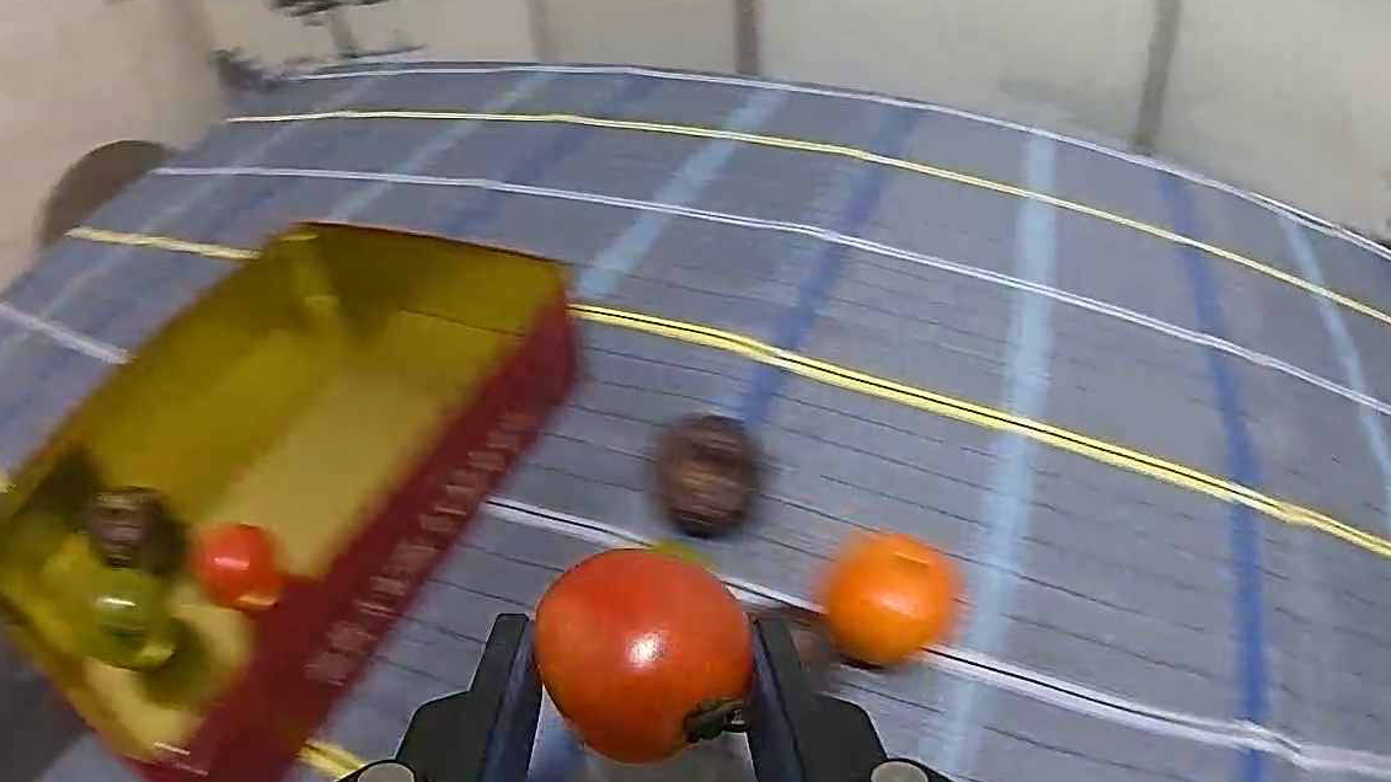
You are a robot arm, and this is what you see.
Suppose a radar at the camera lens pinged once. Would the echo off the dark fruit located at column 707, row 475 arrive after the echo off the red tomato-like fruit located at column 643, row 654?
yes

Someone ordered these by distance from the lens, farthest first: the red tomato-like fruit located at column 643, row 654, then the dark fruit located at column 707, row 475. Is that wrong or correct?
wrong

